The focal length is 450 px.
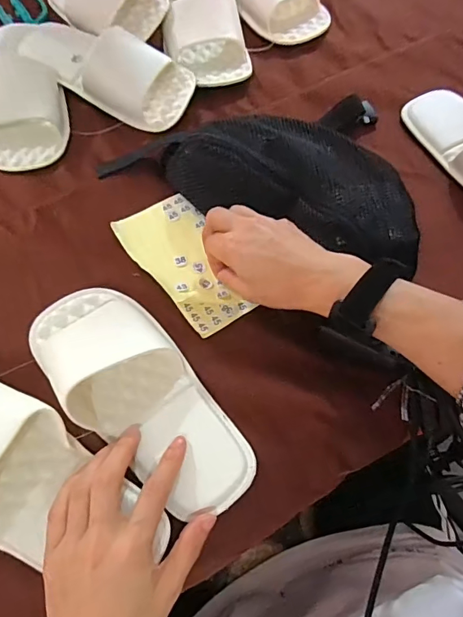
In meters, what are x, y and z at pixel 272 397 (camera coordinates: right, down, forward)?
(0.035, 0.076, 0.370)

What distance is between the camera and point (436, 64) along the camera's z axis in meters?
0.593

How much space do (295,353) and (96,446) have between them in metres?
0.182

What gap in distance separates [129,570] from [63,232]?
0.340 meters

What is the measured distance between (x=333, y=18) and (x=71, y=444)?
0.645 m

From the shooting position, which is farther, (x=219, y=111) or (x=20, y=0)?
(x=20, y=0)

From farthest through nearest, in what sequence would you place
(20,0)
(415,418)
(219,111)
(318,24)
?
(20,0)
(318,24)
(219,111)
(415,418)

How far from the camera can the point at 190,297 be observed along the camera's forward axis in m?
0.432

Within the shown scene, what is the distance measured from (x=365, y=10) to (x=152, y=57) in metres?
0.326

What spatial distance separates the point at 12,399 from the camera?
38.1 cm

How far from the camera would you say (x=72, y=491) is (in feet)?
1.032

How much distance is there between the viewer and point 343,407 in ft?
1.194

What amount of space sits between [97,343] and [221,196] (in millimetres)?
189

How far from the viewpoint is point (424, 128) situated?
1.686 feet

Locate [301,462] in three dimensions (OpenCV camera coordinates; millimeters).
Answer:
(57, 126, 350)

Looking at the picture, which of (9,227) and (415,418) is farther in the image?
(9,227)

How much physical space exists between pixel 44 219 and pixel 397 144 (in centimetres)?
40.2

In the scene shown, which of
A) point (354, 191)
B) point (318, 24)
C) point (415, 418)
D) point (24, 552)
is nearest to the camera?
point (24, 552)

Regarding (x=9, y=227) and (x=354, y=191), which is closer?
(x=354, y=191)

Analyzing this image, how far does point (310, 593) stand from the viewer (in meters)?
0.424

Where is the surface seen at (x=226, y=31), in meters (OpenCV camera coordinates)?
(-0.003, -0.352, 0.618)

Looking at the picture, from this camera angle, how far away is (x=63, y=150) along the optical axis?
0.552 metres

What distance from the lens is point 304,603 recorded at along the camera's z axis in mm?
413
